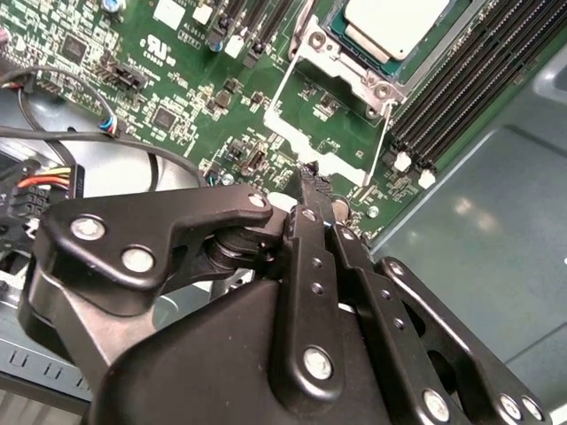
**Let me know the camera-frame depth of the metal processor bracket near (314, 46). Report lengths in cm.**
roughly 18.5 cm

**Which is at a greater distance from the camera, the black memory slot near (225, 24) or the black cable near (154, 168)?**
the black cable

